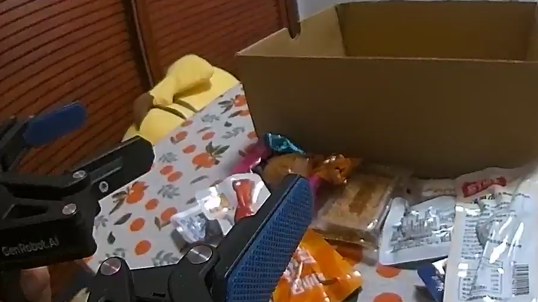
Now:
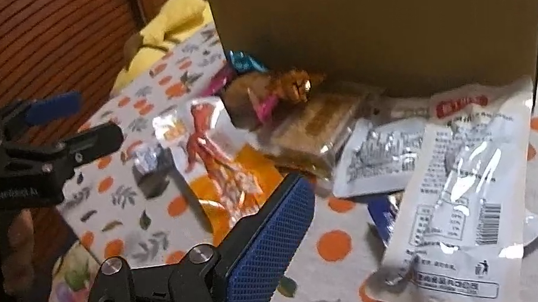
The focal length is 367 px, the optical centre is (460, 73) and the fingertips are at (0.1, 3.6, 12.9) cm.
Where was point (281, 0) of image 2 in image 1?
[319, 90]
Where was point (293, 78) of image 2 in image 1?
[336, 163]
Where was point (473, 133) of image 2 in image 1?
[499, 210]
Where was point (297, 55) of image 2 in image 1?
[329, 138]
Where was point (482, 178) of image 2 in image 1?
[511, 245]
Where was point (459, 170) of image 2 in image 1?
[493, 240]
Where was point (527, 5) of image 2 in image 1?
[537, 103]
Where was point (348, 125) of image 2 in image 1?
[386, 204]
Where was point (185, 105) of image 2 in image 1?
[226, 181]
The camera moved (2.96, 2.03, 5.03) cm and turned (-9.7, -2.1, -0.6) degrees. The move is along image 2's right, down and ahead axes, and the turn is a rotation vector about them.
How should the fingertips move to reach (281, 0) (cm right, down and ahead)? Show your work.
Same point in image 1: (319, 90)
Lens distortion: too large to triangulate
Depth by eye ≈ 26.9 cm
Right of the camera ≈ -14.5 cm
Down from the camera ≈ -6.0 cm
From the fingertips = (right, down, depth) - fingertips = (-14.5, -6.0, 26.9) - (0.1, 3.6, 12.9) = (-14.6, -9.6, 14.0) cm
Is that point where the fingertips would close? no
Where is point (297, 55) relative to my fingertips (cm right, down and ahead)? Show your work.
Same point in image 1: (329, 138)
Lens distortion: too large to triangulate
Depth by eye ≈ 30.1 cm
Right of the camera ≈ -14.4 cm
Down from the camera ≈ -1.6 cm
From the fingertips = (right, down, depth) - fingertips = (-14.4, -1.6, 30.1) - (0.1, 3.6, 12.9) = (-14.5, -5.2, 17.2) cm
Is that point where the fingertips would close? no
